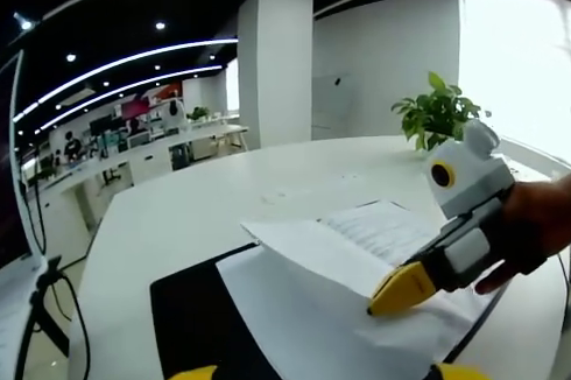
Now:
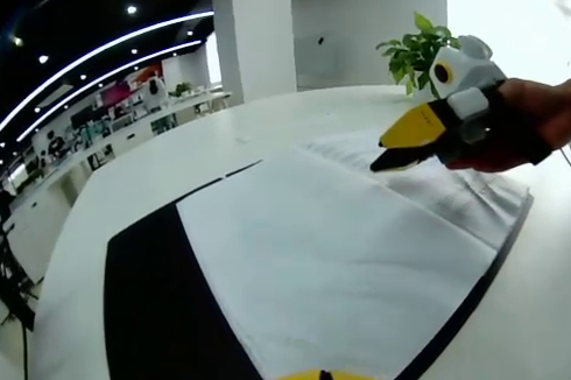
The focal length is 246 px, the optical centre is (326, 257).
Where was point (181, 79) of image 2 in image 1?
[199, 103]
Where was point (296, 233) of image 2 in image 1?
[324, 312]
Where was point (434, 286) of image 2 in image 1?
[419, 358]
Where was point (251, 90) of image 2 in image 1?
[267, 126]
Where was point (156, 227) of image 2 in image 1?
[201, 286]
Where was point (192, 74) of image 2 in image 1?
[211, 98]
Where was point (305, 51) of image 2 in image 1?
[322, 91]
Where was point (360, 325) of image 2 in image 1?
out of view
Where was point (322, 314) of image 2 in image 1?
[343, 375]
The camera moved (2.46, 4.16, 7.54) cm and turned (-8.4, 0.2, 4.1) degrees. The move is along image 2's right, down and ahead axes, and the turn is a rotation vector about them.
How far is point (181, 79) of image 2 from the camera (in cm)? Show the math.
Match in image 1: (199, 103)
Lens distortion: too large to triangulate
Estimated depth ≈ 437.0 cm
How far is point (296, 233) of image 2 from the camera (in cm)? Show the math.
Match in image 1: (324, 312)
Lens distortion: small
Corrected for the turn = (324, 312) rotated by (8.4, -0.2, -4.1) degrees = (326, 275)
Disparity in y = 275 − 233 = 42 px
Pixels from centre = 275 − 257 = 18 px
Depth = (focal length × move down − pixels from centre × move ahead) ÷ disparity = (246 × 4.16 − 18 × 7.54) ÷ 42 = (1023.36 − 135.72) ÷ 42 = 887.64 ÷ 42 = 21.1 cm
